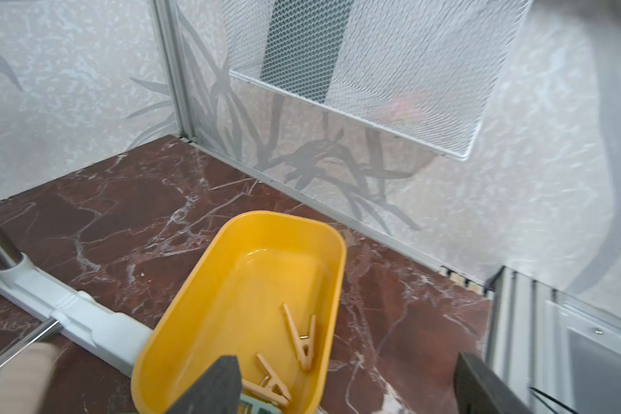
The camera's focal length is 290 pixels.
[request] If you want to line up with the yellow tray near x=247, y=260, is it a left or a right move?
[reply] left
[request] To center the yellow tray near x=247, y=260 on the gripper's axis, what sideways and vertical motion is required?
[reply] left 6 in, down 7 in
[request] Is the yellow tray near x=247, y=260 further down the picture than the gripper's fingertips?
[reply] no
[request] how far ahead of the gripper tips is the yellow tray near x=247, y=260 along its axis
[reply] ~11 in
